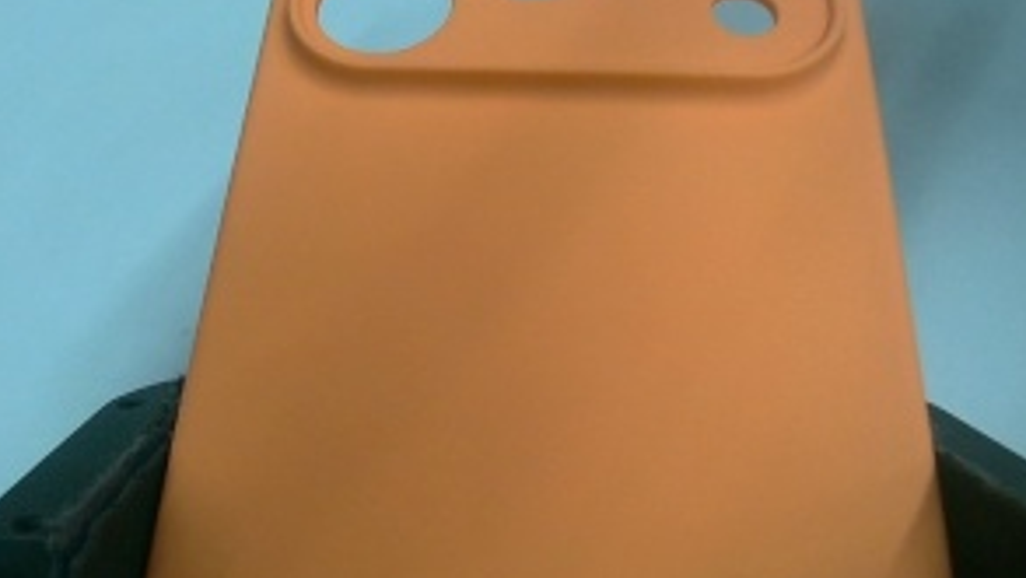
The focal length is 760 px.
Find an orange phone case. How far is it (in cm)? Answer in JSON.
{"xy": [551, 544], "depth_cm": 6.5}
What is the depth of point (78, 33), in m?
0.215
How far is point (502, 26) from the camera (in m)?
0.081
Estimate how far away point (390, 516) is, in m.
0.067
